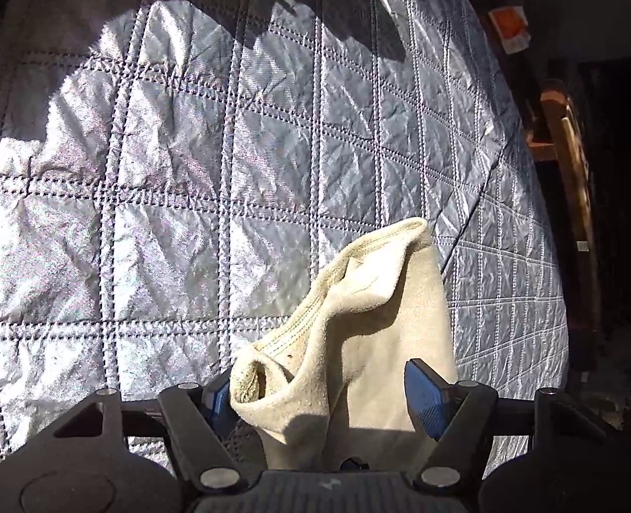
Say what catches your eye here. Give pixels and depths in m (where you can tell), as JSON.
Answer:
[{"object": "cream-coloured garment", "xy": [361, 341]}, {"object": "grey quilted bed cover", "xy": [155, 190], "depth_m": 0.136}]

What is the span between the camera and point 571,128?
72.2 cm

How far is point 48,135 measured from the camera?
0.105 m

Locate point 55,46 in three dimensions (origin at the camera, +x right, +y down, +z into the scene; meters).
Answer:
(-0.101, -0.084, 0.102)

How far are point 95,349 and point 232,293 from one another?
6.3cm

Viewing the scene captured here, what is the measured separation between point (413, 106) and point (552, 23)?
0.866 m

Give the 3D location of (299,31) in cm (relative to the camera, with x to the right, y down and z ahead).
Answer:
(-1.0, -12.6, 18.3)

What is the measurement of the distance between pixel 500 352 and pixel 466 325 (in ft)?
0.337

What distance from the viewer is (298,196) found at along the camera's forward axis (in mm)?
183

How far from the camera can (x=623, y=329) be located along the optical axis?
3.682 feet

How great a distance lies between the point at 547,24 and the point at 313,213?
3.256ft

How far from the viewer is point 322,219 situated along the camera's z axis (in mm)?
194

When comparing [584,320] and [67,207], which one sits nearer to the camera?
[67,207]

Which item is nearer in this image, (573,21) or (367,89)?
(367,89)

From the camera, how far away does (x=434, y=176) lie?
10.62 inches

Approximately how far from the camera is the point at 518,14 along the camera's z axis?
0.715m

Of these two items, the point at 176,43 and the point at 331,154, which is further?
the point at 331,154

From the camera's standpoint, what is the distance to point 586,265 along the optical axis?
0.938 meters
